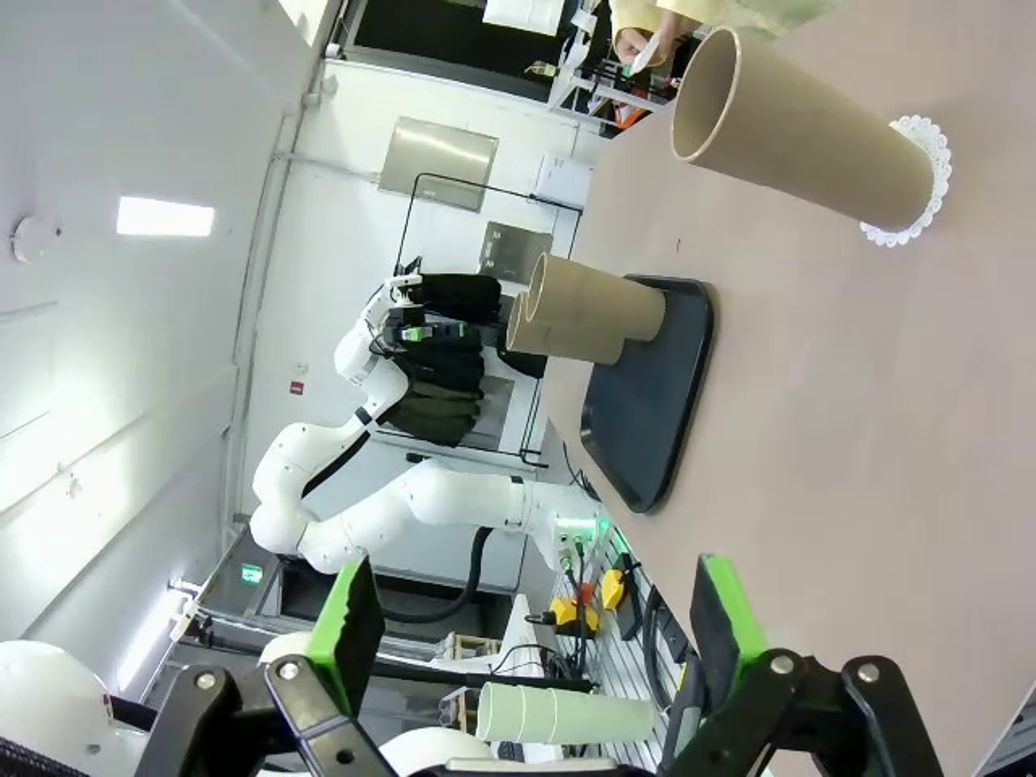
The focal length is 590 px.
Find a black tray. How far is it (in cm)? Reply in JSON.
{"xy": [638, 408], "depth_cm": 72.3}
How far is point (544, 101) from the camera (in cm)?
409.4
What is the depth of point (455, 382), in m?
4.288
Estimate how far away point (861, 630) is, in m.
0.295
